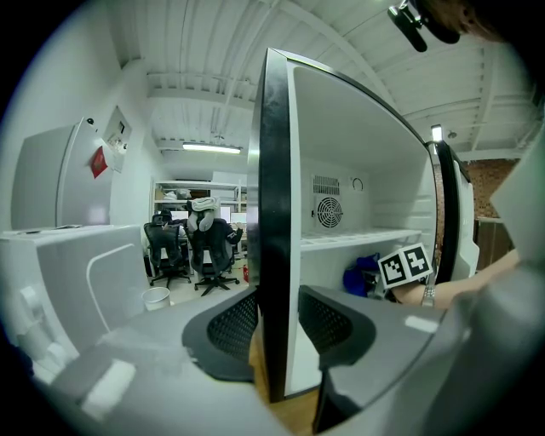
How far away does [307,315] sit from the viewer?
0.287 feet

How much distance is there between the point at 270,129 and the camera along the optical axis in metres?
0.090

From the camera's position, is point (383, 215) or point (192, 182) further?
point (192, 182)

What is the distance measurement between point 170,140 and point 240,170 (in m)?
2.048

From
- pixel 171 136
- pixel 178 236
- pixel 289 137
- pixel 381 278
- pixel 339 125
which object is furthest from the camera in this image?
pixel 171 136

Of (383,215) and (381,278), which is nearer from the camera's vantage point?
(381,278)

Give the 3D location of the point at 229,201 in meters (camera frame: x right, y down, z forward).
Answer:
(-1.217, -0.504, 3.154)

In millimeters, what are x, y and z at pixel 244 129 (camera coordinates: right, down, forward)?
(-678, -1942, 2325)

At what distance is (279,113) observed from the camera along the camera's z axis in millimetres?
91

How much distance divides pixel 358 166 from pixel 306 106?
275 mm

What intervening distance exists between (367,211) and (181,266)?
2785 millimetres

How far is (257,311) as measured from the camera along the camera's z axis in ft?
0.315

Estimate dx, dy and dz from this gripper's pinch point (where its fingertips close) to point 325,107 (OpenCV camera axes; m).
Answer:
(0.062, -0.216, 0.032)

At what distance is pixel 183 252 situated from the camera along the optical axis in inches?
83.65

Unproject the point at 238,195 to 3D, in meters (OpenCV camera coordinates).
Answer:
(-0.995, -0.655, 3.162)

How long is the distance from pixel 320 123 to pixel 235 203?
3221 mm

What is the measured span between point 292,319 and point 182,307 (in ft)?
0.287

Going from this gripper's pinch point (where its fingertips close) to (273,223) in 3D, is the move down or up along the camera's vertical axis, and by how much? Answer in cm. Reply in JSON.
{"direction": "up", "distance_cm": 5.2}

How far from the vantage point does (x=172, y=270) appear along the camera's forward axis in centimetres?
167.4

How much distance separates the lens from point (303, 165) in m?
0.313

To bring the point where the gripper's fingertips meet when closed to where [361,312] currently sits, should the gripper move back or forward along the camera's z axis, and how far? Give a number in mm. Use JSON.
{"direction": "back", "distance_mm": 56}

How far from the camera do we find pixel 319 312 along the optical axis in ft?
0.246

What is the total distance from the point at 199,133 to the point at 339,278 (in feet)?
11.386

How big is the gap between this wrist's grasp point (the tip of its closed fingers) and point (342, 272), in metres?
0.277

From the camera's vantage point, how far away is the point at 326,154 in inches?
11.11

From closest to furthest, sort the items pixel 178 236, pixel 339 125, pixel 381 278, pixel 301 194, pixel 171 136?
1. pixel 339 125
2. pixel 381 278
3. pixel 301 194
4. pixel 178 236
5. pixel 171 136

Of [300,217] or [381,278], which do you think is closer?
[300,217]
